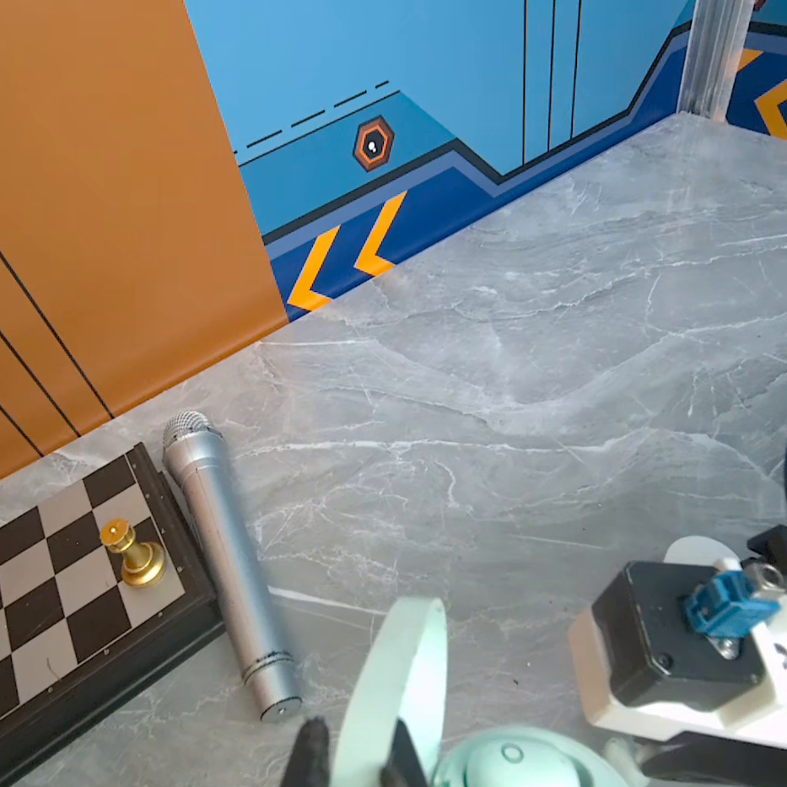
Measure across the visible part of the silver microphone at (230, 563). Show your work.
Actual size ≈ 22.4 cm
Edges: (181, 413), (280, 714)
Apparent size = √((280 - 181)² + (714 - 413)²) = 317 px
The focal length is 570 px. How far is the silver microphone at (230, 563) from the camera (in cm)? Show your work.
Depth = focal length × actual size / apparent size = 570 × 22.4 / 317 = 40.3 cm
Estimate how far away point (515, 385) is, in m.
0.464
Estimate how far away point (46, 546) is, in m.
0.403
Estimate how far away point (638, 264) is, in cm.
52.9
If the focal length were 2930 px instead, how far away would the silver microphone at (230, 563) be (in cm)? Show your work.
Depth = focal length × actual size / apparent size = 2930 × 22.4 / 317 = 207.0 cm
